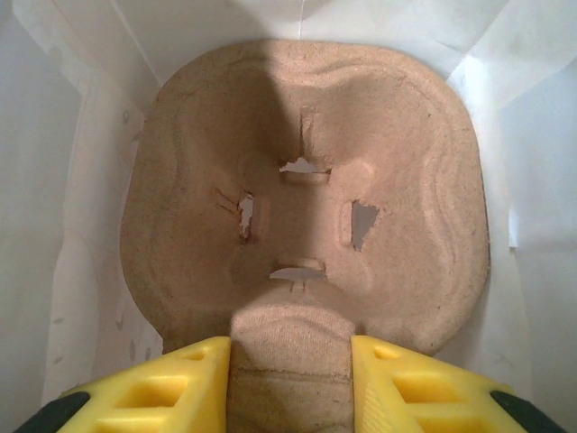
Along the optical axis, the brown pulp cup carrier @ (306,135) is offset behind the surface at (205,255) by 2.2 centimetres.
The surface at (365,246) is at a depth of 13.1 centimetres.
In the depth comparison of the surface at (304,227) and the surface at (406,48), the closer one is the surface at (406,48).
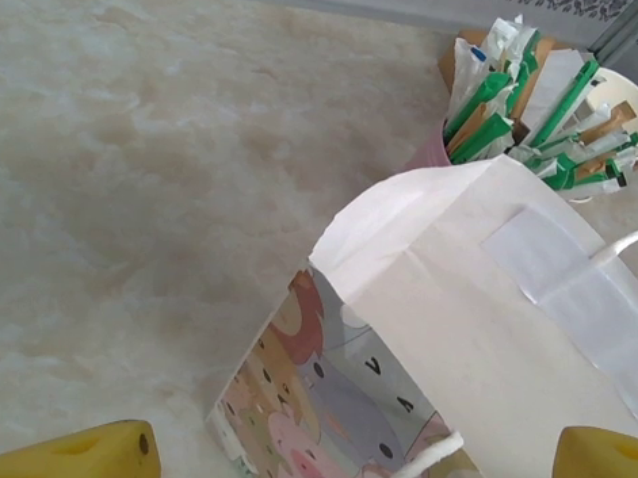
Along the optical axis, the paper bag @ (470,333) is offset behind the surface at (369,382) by 12.3 centimetres.
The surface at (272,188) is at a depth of 51.3 centimetres.
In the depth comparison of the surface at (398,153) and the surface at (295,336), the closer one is the surface at (295,336).
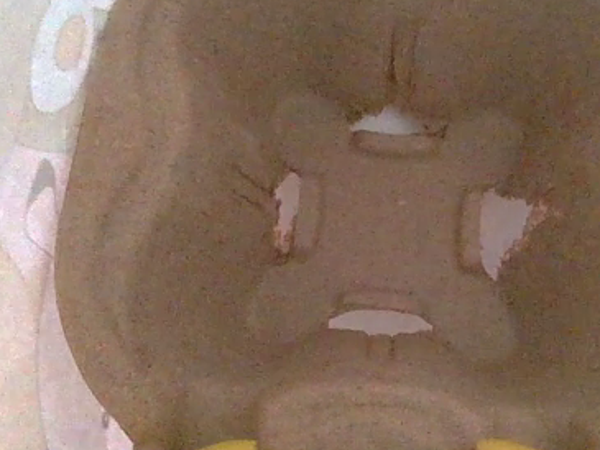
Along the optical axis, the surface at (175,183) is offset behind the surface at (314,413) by 2.2 centimetres.
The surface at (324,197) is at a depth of 14.4 centimetres.
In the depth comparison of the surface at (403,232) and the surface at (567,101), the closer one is the surface at (567,101).
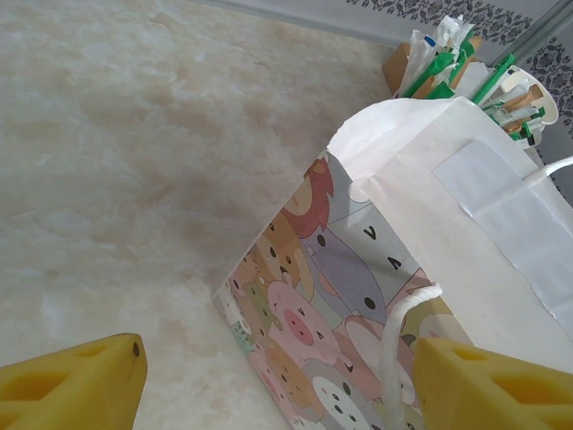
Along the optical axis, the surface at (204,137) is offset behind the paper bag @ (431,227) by 19.3 centimetres.
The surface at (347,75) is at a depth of 63.1 centimetres.
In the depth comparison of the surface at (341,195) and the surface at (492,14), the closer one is the surface at (341,195).
